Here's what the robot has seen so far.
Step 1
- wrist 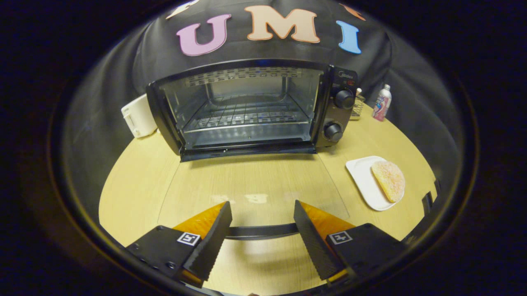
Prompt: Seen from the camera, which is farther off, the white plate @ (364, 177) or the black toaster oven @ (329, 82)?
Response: My answer is the white plate.

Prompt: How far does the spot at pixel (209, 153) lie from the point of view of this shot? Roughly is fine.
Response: Roughly 24 cm from the viewpoint.

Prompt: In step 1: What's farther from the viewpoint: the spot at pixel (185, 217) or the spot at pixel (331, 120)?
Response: It's the spot at pixel (331, 120).

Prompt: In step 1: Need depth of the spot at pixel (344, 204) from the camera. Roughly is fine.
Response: It's 19 cm away.

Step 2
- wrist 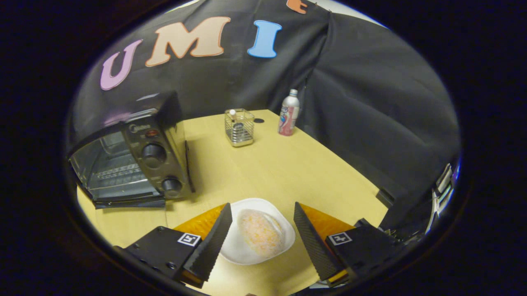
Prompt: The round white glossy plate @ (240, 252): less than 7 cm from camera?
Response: No.

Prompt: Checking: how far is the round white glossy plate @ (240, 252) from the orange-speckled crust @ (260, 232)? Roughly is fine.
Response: approx 6 cm

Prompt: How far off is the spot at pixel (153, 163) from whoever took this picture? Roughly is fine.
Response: About 14 cm from the camera.

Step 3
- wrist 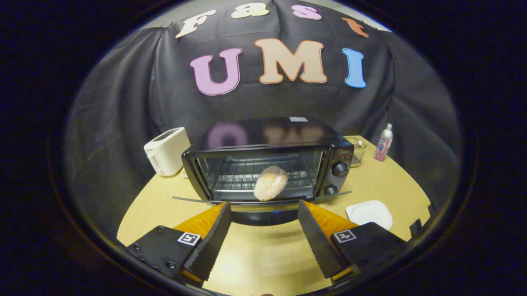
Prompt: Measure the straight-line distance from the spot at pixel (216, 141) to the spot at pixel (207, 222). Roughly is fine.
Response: My estimate is 19 cm.

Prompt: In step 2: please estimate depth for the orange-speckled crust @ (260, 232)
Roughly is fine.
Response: About 15 cm.

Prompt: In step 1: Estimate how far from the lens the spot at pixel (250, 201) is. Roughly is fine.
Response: About 20 cm from the camera.

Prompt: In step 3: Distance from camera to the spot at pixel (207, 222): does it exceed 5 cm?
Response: Yes.

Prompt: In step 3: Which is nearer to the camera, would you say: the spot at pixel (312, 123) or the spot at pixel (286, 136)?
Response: The spot at pixel (286, 136) is nearer.

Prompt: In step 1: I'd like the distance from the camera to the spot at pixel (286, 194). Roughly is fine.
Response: Looks like 21 cm.

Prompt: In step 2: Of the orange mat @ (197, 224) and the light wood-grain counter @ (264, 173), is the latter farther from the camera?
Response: Yes.

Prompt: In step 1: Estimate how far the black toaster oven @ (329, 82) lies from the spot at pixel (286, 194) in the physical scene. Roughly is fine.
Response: I get 22 cm.

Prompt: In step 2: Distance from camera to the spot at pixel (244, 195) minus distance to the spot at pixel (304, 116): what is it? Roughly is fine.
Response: -65 cm, approximately.

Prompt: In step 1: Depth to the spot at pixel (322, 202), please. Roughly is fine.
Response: 19 cm from the camera.

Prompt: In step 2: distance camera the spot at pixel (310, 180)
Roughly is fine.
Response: 33 cm from the camera.

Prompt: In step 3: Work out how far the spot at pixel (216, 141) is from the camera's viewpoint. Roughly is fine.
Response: About 25 cm from the camera.

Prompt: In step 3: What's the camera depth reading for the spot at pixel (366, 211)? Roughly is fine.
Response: Roughly 25 cm from the viewpoint.

